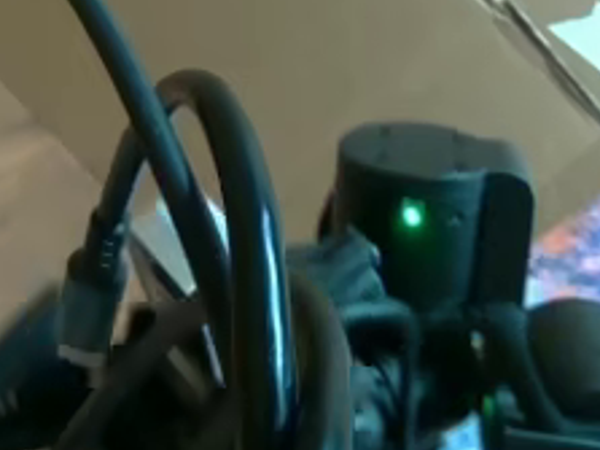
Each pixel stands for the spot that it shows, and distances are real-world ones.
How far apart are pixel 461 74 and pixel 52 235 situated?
0.417 metres

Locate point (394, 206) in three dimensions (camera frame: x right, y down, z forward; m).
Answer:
(0.032, -0.007, 0.299)

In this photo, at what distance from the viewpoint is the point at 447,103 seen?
2.825ft

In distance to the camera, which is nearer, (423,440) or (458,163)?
(458,163)

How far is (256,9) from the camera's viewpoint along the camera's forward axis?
0.841 meters

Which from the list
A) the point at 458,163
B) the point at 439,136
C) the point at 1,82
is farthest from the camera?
the point at 1,82

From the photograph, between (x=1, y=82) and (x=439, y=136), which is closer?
(x=439, y=136)

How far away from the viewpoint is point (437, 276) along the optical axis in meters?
0.311

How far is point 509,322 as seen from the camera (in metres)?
0.320

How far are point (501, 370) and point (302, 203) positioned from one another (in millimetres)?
613

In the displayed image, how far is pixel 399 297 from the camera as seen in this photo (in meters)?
0.311

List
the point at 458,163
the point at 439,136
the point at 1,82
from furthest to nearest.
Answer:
the point at 1,82 → the point at 439,136 → the point at 458,163

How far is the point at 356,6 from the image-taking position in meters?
0.831

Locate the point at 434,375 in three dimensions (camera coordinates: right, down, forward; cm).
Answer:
(4.9, 5.4, 32.6)

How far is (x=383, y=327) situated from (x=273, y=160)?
2.004 feet

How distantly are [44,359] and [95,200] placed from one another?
0.636 meters

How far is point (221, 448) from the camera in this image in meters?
0.083

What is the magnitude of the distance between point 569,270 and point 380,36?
0.326 meters

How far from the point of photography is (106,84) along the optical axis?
89.0 cm

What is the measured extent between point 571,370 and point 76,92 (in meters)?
0.694

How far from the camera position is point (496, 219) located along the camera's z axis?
0.309 metres

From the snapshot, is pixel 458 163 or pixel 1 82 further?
pixel 1 82

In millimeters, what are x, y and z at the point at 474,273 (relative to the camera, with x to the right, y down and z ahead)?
(63, 17, 318)
